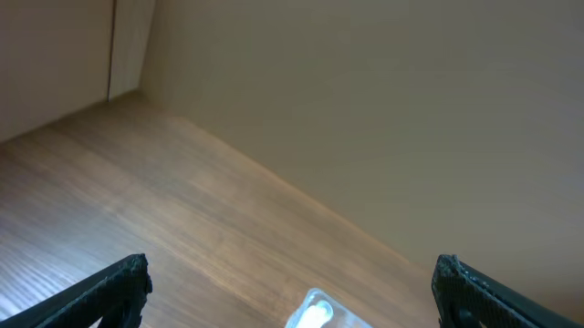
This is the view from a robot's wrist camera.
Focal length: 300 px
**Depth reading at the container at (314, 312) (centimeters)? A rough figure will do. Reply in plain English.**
Looking through the camera, the container at (314, 312) is about 49 centimetres away.

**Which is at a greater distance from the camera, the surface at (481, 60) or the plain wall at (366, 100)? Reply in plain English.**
Of the surface at (481, 60) and the plain wall at (366, 100), the one with the larger depth is the plain wall at (366, 100).

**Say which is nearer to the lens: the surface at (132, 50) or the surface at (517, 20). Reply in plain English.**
Weighing the surface at (132, 50) against the surface at (517, 20) for camera distance, the nearer is the surface at (517, 20).

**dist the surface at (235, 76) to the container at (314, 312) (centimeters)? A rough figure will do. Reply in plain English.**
The 3D distance between the surface at (235, 76) and the container at (314, 312) comes to 56 centimetres.

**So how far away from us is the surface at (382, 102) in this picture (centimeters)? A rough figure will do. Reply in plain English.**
The surface at (382, 102) is at a depth of 66 centimetres.

